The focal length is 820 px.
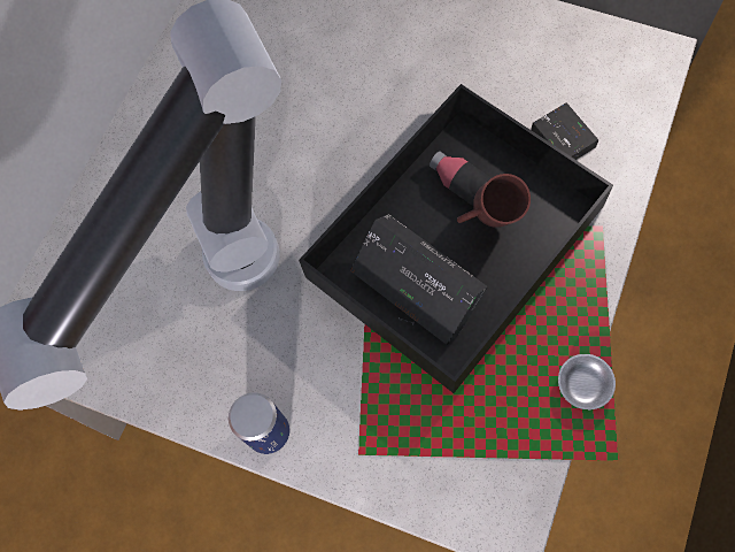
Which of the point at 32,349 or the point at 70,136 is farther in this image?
the point at 70,136

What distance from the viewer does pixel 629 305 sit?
6.351ft

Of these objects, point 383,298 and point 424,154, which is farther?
point 424,154

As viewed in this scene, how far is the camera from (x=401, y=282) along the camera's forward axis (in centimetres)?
123.4

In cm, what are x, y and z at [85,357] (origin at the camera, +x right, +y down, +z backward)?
(-43.7, 12.6, -129.3)

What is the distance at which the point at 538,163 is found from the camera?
4.436 feet

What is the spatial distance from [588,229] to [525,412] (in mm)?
320

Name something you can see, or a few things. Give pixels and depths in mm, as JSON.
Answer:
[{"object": "box", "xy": [565, 131], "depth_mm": 1348}, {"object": "mug", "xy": [500, 201], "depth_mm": 1274}, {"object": "bowl", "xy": [586, 382], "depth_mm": 1214}, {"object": "can", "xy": [258, 423], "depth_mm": 1111}]

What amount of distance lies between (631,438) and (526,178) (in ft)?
2.58

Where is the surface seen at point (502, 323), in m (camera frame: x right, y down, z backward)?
(0.198, 0.070, -1.188)

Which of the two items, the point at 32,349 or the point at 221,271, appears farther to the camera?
the point at 221,271

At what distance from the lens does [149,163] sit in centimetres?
89.6

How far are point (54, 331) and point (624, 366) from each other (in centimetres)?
135.2

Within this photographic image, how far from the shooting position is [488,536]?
115.2cm

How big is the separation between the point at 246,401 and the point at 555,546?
3.106 ft

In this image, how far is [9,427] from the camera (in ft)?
6.36

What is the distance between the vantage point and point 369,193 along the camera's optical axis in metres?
1.29

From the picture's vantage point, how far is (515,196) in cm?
127.3
